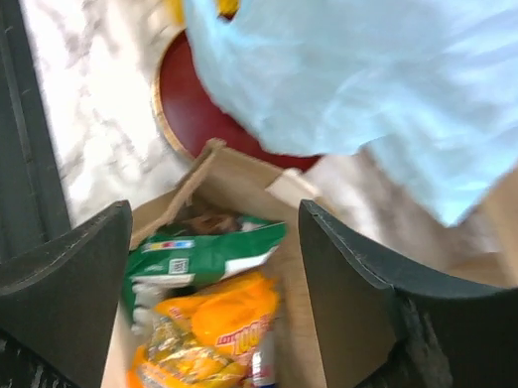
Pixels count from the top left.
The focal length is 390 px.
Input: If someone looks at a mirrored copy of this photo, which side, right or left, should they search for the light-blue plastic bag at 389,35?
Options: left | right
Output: left
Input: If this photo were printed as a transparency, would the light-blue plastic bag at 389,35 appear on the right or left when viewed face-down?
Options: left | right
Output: left
